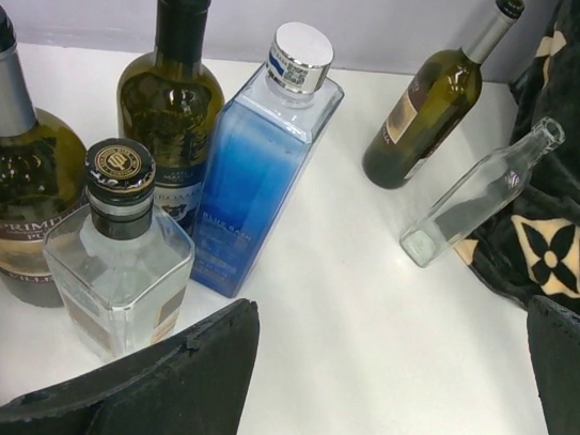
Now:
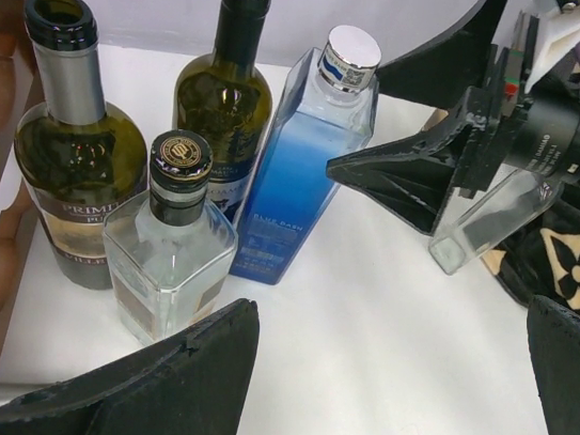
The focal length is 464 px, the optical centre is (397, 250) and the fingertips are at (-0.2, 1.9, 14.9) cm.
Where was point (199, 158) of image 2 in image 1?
[140, 167]
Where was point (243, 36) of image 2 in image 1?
[185, 33]
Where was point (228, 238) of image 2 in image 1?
[184, 248]
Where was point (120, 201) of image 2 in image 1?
[63, 215]
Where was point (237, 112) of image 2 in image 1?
[186, 114]
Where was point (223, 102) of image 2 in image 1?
[171, 103]
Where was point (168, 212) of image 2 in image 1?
[112, 226]
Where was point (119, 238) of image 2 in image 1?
[63, 256]
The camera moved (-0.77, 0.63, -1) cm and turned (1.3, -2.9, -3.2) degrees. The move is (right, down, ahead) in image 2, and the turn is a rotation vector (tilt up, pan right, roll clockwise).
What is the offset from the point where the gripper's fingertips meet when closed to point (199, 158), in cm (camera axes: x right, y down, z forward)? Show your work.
Match in image 1: (140, 167)
Lens distortion: small
Without the rotation = (140, 167) rotated by (-1.3, 2.9, 3.2) degrees = (175, 167)
Shift in x = 175 - 199 = -24 px
Pixels from centre = 175 - 397 = -222 px
Depth = (focal length * move right - pixels from centre * move ahead) / shift = (464 * (-0.77) - (-222) * (-1)) / (-24) = (-357.28 - 222) / (-24) = -579.28 / (-24) = 24.1 cm
Right of the camera = (x - centre x) * depth / focal length = (199 - 397) * 24.1 / 464 = -10.3 cm
Down from the camera = (y - centre y) * depth / focal length = (158 - 250) * 24.1 / 464 = -4.8 cm
Offset = (right, down, depth) - fingertips = (-10.3, -4.8, 24.1) - (-0.2, 1.9, 14.9) = (-10.1, -6.7, 9.2) cm
Between the fingers? no
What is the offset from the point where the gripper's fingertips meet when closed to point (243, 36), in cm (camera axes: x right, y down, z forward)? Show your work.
Match in image 1: (185, 33)
Lens distortion: small
Without the rotation = (185, 33) rotated by (-1.3, 2.9, 3.2) degrees = (226, 40)
Shift in x = 226 - 243 = -17 px
Pixels from centre = 226 - 397 = -171 px
Depth = (focal length * move right - pixels from centre * move ahead) / shift = (464 * (-0.77) - (-171) * (-1)) / (-17) = (-357.28 - 171) / (-17) = -528.28 / (-17) = 31.1 cm
Right of the camera: about -10.5 cm
Down from the camera: about -14.5 cm
Offset = (right, down, depth) - fingertips = (-10.5, -14.5, 31.1) - (-0.2, 1.9, 14.9) = (-10.3, -16.4, 16.2) cm
Between the fingers? no
